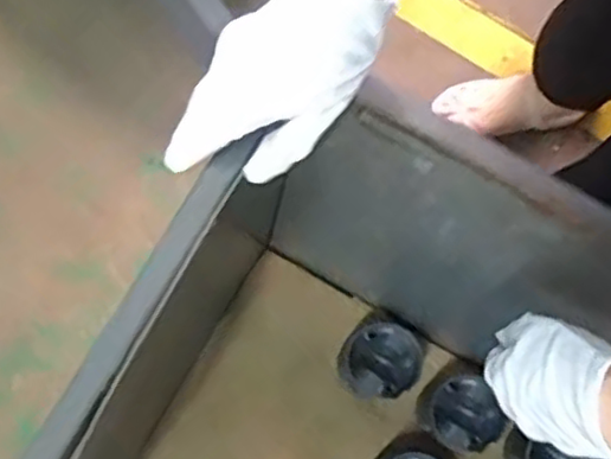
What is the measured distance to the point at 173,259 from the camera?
49.8 centimetres

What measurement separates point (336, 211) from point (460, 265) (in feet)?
0.432

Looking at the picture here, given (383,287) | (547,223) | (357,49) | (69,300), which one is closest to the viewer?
(357,49)

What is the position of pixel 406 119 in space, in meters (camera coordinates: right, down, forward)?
(0.069, -0.076, 0.535)

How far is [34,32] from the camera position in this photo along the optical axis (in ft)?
3.880

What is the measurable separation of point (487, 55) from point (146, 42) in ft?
1.830

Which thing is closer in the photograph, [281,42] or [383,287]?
[281,42]

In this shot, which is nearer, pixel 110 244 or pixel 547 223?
pixel 547 223

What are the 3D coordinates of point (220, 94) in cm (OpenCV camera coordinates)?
(-5.8, -9.3, 51.3)

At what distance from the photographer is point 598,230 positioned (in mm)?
538

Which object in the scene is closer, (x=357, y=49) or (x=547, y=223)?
(x=357, y=49)

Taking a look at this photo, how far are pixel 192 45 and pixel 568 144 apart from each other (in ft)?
2.051

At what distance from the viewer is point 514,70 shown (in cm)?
129.0

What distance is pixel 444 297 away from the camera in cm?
79.7

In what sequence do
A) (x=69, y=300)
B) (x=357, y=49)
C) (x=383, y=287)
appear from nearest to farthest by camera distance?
1. (x=357, y=49)
2. (x=383, y=287)
3. (x=69, y=300)

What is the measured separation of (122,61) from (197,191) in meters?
0.774

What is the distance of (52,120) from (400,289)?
0.650m

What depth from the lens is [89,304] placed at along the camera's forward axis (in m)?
1.090

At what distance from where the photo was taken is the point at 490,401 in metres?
0.911

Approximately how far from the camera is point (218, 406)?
931 millimetres

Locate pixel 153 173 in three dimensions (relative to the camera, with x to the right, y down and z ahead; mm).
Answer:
(-242, -89, 1171)

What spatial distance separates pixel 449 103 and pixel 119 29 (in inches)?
21.54

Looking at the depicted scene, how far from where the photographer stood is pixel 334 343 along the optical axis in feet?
3.159
